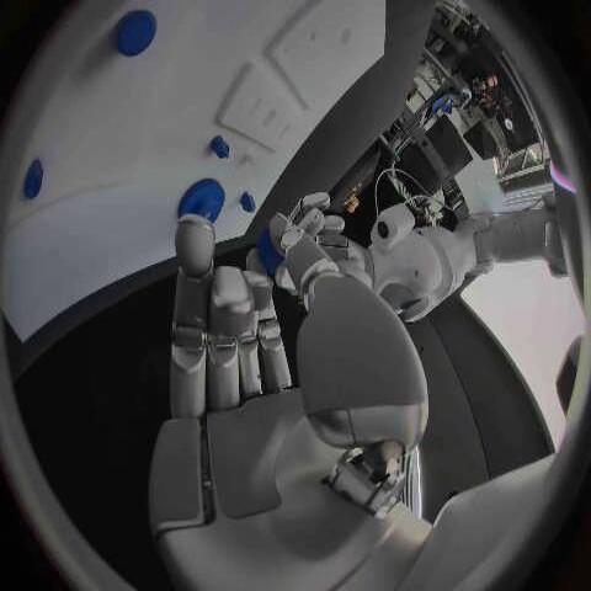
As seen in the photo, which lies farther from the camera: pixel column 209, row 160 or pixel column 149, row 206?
pixel column 209, row 160
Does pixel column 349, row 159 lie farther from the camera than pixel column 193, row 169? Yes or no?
yes
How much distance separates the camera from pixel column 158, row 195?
4.6 inches
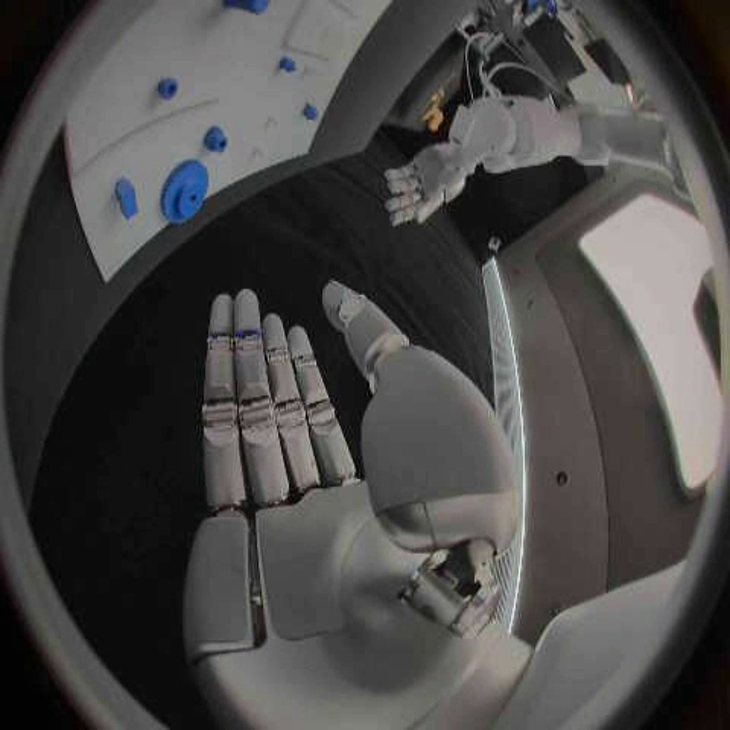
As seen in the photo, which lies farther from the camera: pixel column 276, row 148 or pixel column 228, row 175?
pixel column 276, row 148
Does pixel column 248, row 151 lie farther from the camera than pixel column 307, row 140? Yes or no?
no
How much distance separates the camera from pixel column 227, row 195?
9.0 inches
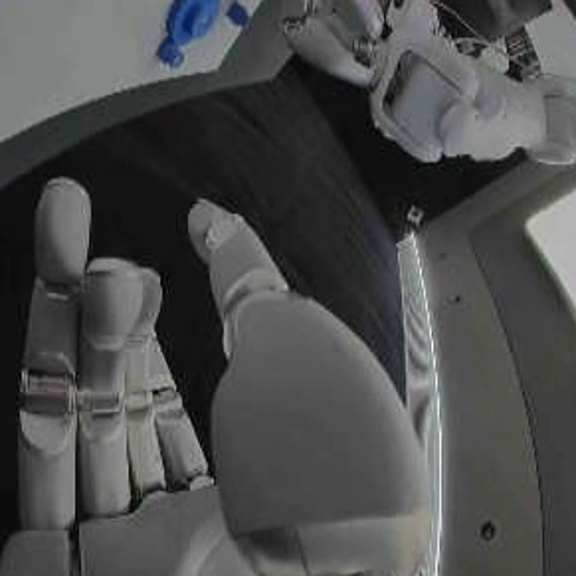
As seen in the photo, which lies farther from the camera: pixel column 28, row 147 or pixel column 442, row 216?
pixel column 442, row 216
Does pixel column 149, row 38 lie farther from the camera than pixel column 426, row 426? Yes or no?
no
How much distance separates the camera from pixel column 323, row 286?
52.3 inches
